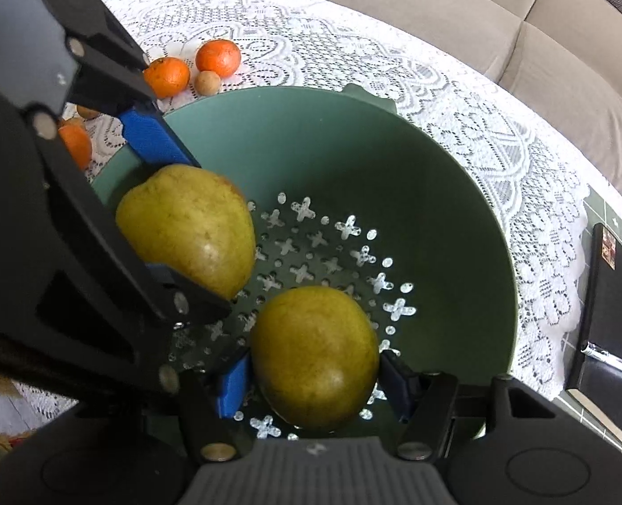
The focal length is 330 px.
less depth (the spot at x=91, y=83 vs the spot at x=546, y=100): spot at x=91, y=83
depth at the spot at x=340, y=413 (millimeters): 116
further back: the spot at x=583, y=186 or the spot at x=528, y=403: spot at x=583, y=186
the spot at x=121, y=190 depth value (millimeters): 142
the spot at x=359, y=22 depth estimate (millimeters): 390
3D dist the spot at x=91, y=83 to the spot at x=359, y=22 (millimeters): 431
